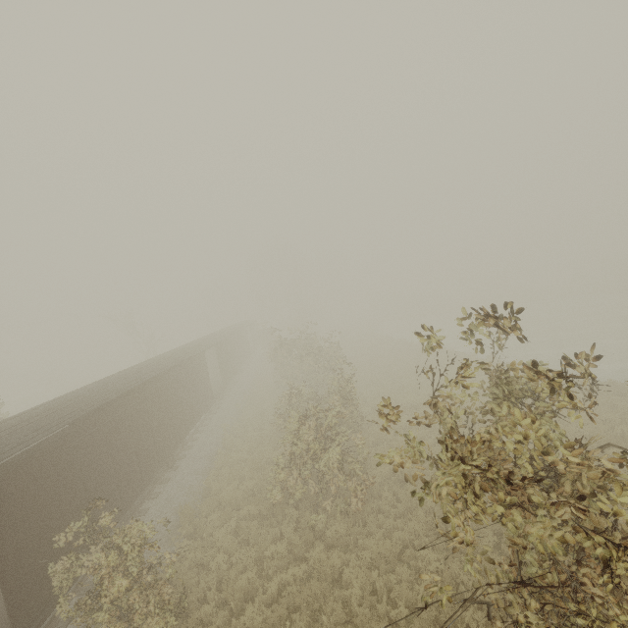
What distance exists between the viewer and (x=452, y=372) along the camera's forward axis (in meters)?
22.3

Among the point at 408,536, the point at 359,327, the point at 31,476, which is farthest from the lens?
the point at 359,327

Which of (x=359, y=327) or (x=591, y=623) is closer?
(x=591, y=623)

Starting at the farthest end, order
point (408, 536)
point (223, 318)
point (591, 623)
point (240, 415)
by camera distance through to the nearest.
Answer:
1. point (223, 318)
2. point (240, 415)
3. point (408, 536)
4. point (591, 623)

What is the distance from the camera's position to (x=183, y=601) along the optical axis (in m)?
7.54

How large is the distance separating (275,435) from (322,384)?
15.8 ft

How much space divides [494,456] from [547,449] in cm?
79

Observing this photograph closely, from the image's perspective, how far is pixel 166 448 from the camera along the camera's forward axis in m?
13.6

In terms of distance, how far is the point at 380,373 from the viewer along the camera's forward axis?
27.1 m

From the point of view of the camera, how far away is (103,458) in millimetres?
9672

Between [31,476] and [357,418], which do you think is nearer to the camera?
[31,476]

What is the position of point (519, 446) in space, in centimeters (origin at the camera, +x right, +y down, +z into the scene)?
(268, 174, 410)

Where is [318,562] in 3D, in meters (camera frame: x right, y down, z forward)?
(0.12, 6.68, 8.43)

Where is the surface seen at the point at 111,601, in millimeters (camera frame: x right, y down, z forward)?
(-4411, 6270, 6836)

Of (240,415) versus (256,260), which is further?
(256,260)

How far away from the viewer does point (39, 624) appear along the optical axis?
6656 mm

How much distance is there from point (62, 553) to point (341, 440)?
794 centimetres

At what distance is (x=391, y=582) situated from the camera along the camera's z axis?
8227mm

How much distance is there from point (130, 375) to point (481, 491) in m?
13.9

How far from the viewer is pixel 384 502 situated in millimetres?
10805
